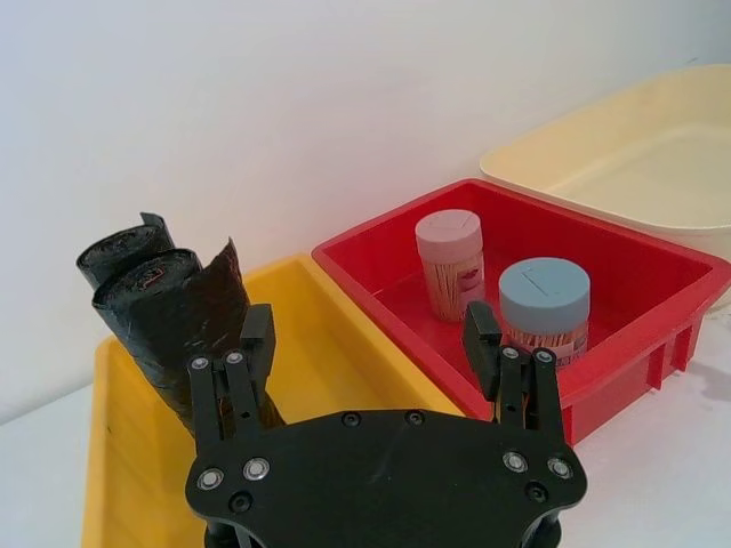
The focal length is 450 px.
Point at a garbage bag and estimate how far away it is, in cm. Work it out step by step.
Pixel: (166, 309)
Opposite edges: (128, 350), (239, 268)
Span in pixels = √((239 - 128)² + (350 - 268)²) = 138 px
Actual span ≈ 6.1 cm
Depth = focal length × actual span / span in pixels = 450 × 6.1 / 138 = 19.9 cm
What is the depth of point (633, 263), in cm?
30.1
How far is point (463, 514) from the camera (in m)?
0.09
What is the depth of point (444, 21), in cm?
45.2
